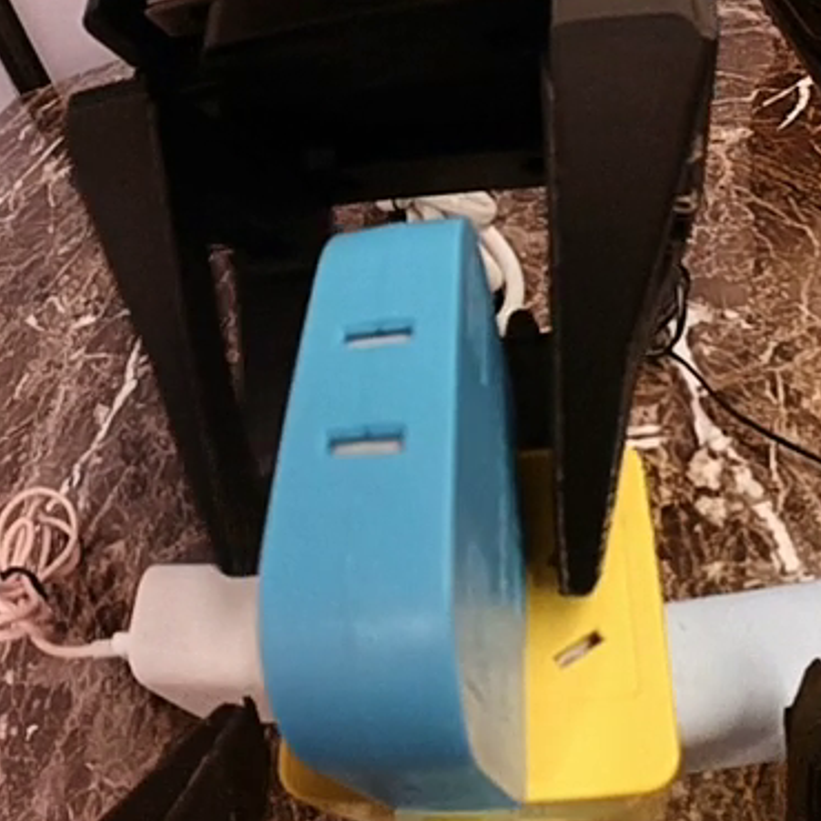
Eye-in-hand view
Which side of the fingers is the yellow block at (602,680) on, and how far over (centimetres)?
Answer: 1.5 cm to the right
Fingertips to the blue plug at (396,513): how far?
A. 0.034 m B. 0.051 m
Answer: B. 0.051 m
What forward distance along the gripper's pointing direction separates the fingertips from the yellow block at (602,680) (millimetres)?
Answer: 8 mm
